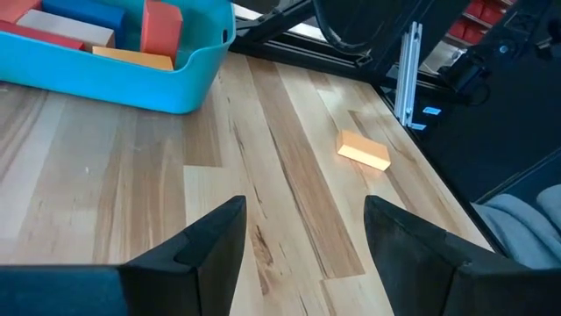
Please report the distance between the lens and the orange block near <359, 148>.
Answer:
Roughly 31.3 centimetres
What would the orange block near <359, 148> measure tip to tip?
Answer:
Roughly 6.2 centimetres
